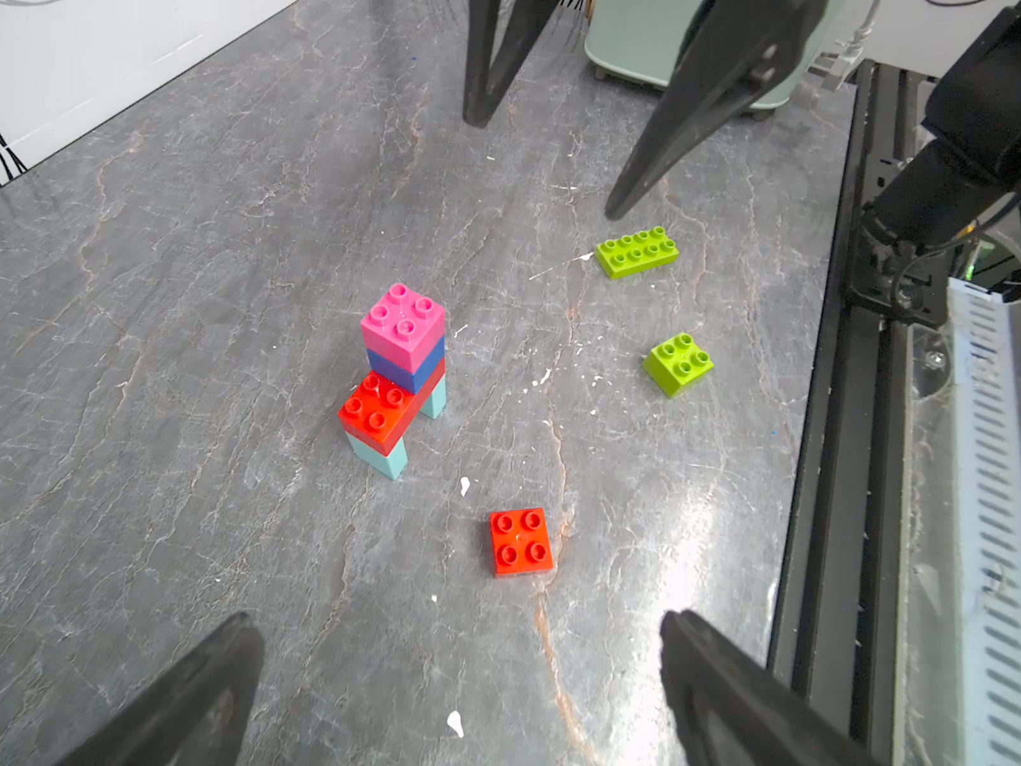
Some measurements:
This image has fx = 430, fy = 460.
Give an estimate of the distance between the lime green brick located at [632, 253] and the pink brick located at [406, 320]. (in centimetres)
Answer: about 23.6 centimetres
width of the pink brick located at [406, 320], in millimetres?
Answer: about 36 millimetres
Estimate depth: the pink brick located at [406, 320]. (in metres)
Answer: about 0.213 metres
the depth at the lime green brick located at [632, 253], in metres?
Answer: about 0.359 metres
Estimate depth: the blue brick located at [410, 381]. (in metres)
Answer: about 0.231 metres
